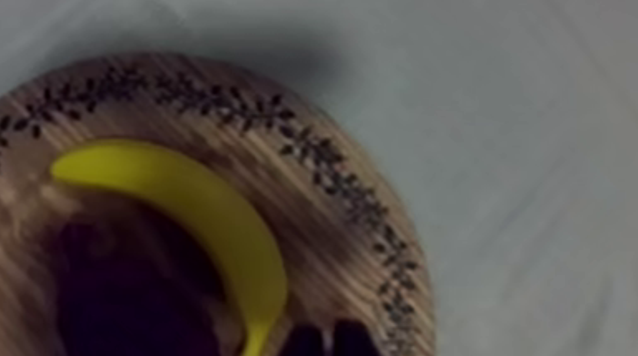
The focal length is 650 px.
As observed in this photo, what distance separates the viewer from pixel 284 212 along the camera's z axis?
342 millimetres

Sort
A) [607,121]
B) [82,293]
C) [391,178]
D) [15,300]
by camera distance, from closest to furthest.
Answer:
[82,293]
[15,300]
[391,178]
[607,121]

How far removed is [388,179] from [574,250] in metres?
0.131

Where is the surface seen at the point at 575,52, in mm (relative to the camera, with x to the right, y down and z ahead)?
(170, -85, 399)

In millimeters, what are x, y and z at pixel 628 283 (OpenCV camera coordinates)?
(205, 70, 388)

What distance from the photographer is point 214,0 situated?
0.351 m

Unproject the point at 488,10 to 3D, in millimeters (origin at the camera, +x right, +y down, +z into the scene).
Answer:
(106, -106, 388)

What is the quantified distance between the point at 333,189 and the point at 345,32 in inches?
3.66

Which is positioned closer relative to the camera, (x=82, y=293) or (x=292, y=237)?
(x=82, y=293)

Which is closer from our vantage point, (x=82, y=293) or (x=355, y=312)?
(x=82, y=293)

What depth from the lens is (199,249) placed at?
32.9 centimetres

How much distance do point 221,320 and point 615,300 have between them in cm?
25.1

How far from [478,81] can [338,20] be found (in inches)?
3.63

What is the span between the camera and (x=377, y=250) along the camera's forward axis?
0.346 meters

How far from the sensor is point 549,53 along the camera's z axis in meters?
0.395

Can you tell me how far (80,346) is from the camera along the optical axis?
279mm

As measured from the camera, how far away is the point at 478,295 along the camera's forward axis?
363mm

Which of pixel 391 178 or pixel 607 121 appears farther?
pixel 607 121

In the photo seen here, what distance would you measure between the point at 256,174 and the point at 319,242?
0.049 metres

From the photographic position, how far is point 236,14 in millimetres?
353

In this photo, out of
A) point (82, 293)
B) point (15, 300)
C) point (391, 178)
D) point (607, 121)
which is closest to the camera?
point (82, 293)

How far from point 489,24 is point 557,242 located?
0.143 meters

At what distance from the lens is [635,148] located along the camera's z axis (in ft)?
1.317
